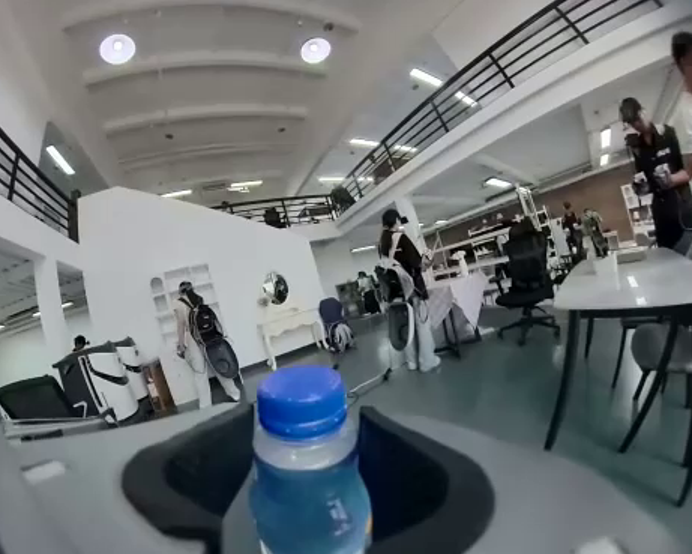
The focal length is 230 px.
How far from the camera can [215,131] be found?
5200 mm

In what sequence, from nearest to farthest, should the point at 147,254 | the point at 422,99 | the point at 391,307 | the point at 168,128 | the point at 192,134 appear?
1. the point at 391,307
2. the point at 147,254
3. the point at 168,128
4. the point at 192,134
5. the point at 422,99

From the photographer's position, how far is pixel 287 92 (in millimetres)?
5066

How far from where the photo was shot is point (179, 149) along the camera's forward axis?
5111 millimetres

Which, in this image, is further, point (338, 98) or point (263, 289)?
point (338, 98)

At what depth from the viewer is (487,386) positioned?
1.53 metres

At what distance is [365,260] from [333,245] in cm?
152.0

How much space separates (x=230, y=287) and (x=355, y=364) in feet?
7.37

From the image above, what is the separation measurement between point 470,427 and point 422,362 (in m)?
0.96

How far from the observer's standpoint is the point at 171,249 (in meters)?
2.90

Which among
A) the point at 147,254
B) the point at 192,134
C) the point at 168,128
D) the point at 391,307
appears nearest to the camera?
the point at 391,307

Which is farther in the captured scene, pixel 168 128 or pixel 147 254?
pixel 168 128

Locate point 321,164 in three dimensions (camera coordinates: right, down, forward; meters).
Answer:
(-0.790, -4.200, 8.037)

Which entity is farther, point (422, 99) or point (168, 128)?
point (422, 99)

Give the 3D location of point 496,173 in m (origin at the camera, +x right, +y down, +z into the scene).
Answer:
(3.422, -2.326, 4.614)

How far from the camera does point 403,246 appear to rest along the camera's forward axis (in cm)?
203.2

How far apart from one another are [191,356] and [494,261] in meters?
4.43

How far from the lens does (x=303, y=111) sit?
231.98 inches

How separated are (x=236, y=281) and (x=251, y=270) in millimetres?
314

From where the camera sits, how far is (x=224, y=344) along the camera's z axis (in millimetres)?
2198

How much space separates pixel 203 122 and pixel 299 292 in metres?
5.35

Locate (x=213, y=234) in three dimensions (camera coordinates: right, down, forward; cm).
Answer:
(-214.1, -72.9, 331.7)

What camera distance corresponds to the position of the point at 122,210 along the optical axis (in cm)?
257.4
